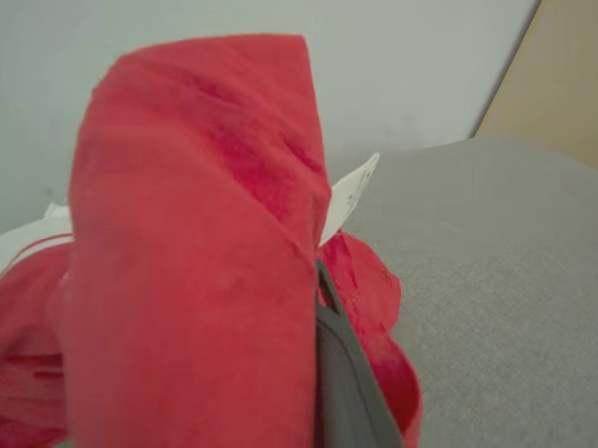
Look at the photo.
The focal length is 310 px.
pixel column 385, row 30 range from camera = 59 centimeters
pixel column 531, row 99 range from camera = 77 centimeters
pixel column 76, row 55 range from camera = 37 centimeters
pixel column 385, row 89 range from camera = 68 centimeters
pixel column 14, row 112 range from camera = 36 centimeters
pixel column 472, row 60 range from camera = 79 centimeters
